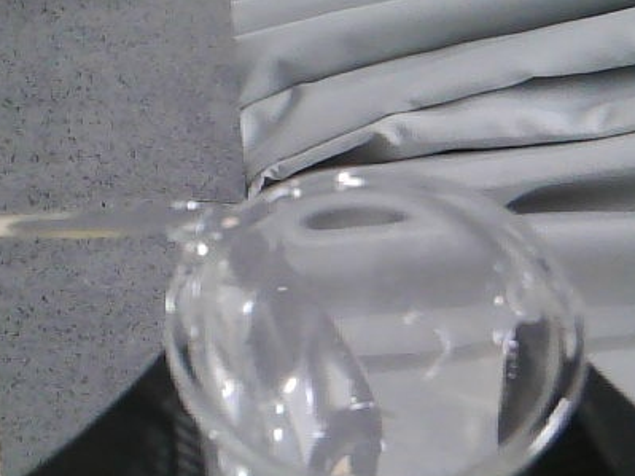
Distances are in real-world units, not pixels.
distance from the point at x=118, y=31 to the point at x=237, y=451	47.1 centimeters
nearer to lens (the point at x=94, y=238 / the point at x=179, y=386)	The point at x=179, y=386
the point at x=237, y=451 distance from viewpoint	8.6 centimeters
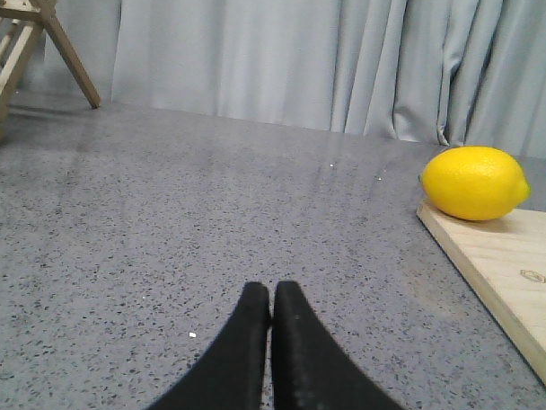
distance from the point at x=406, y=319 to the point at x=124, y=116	54.6 centimeters
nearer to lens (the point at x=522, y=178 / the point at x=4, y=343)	The point at x=4, y=343
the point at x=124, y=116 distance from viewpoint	68.3 centimeters
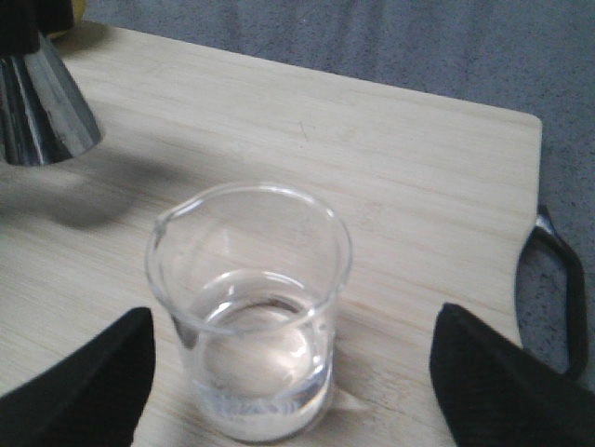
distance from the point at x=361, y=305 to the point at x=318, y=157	9.6 centimeters
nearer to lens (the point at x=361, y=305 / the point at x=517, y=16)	The point at x=361, y=305
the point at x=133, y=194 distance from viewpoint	21.7 centimeters
